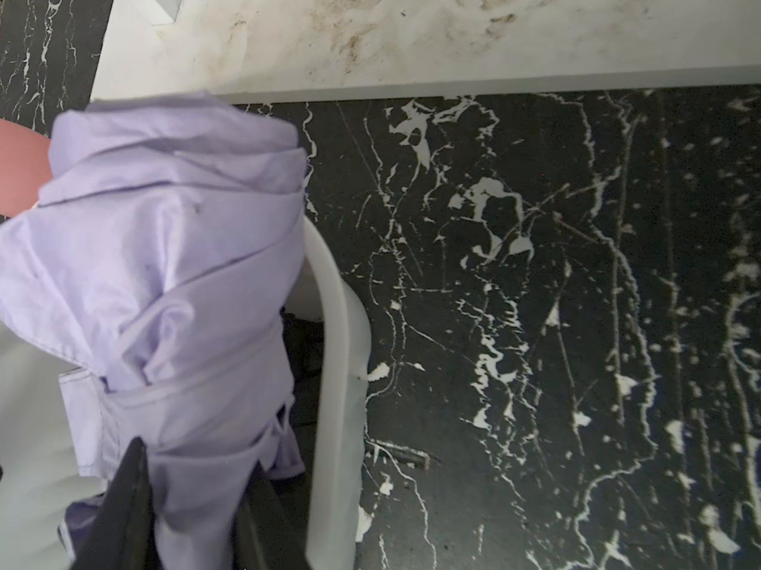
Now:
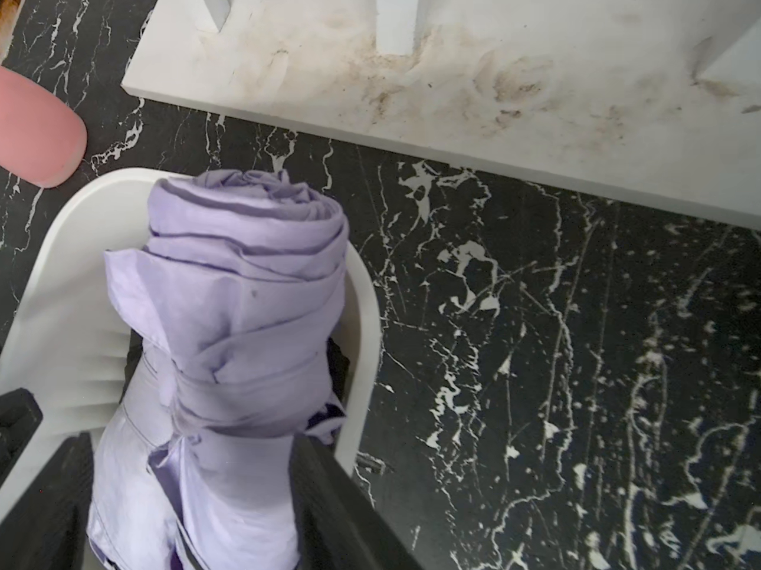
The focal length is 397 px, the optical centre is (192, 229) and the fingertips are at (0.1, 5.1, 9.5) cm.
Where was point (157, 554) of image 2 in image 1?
out of view
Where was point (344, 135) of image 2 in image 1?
[319, 94]
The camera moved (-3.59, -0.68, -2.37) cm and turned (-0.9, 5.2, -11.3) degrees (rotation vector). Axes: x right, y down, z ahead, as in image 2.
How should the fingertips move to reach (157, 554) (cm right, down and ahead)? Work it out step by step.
Same point in image 1: out of view, so can't triangulate
Estimated depth: about 17.3 cm
Right of the camera: about -1.5 cm
Down from the camera: about 13.2 cm
From the fingertips = (right, down, depth) - fingertips = (-1.5, 13.2, 17.3) - (0.1, 5.1, 9.5) = (-1.6, 8.1, 7.8) cm
Between the fingers? no
